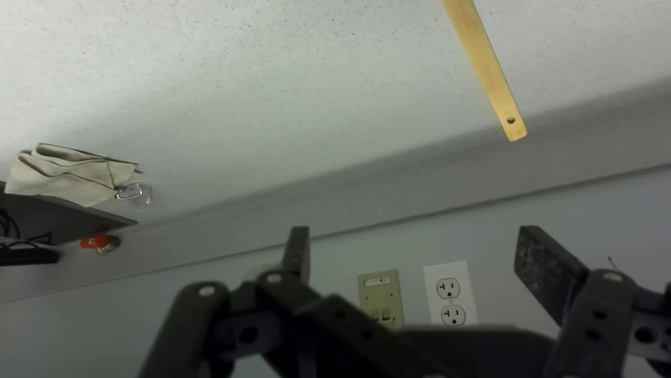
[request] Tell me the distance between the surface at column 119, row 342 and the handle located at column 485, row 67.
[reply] 98.4 cm.
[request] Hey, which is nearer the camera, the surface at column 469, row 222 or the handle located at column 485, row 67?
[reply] The handle located at column 485, row 67.
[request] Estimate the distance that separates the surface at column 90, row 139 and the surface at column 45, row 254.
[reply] 67.5 cm.
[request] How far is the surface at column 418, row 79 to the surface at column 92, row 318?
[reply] 96.6 cm.
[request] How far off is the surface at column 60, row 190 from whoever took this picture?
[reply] 65.8 cm.
